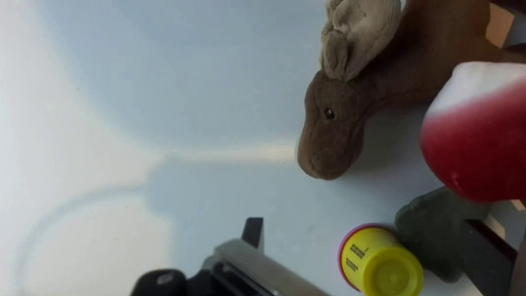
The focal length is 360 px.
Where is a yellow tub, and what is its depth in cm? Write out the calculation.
Location: (382, 267)
Opposite edges: (357, 290), (402, 246)
Span in pixels = √((402 − 357)² + (290 − 246)²) = 63 px
True span ≈ 3.8 cm
Distance = focal length × true span / span in pixels = 360 × 3.8 / 63 = 21.7 cm
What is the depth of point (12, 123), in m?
0.268
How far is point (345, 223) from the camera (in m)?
0.270
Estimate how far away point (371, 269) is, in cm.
21.7
